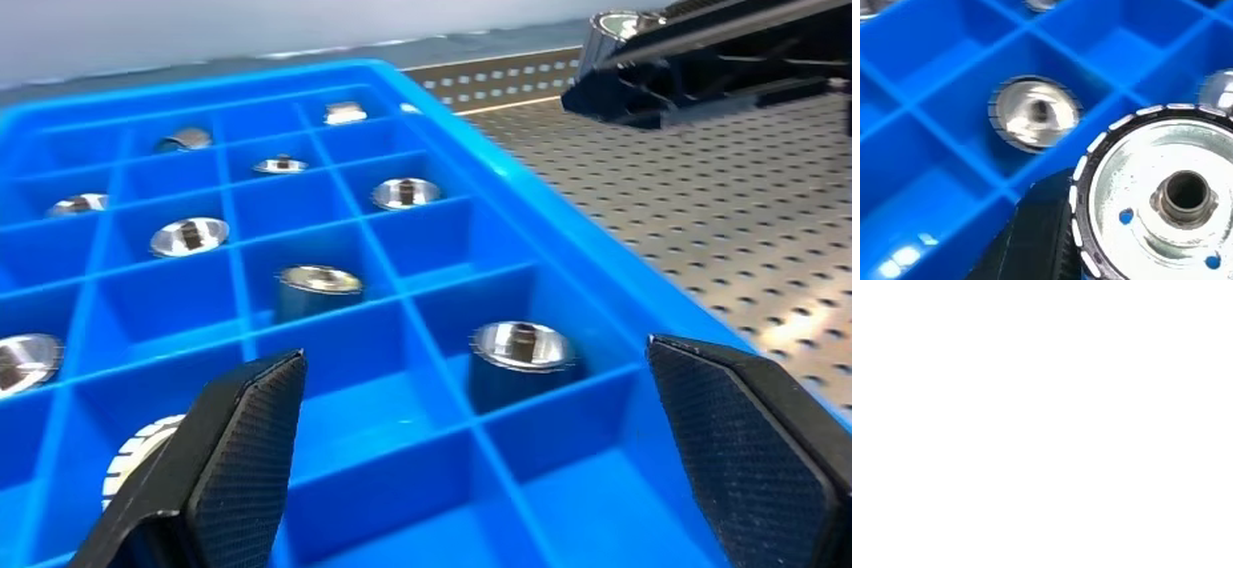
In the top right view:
**What's the distance from my viewpoint to the metal roller at (1182,220), in centimeters? Round it. Just the number.**
8

**How far away does pixel (1224,233) sit from the point where this was shot, in centimeters? Round it. Just the number.**
8

**What's the camera-distance offset of pixel (1042,161) beyond pixel (1213,236), in centimeters? Round it. Just the number.**
10

**does the camera sit more than 5 cm from pixel (1074,245)
Yes or no?**
Yes.

**For this image, determine the depth of pixel (1121,109). (Unit: centimeters) Round it. Just the number.**
20

**Distance between pixel (1139,45) and the metal roller at (1182,220) please
(Unit: centimeters) Round it. Just the number.**
18

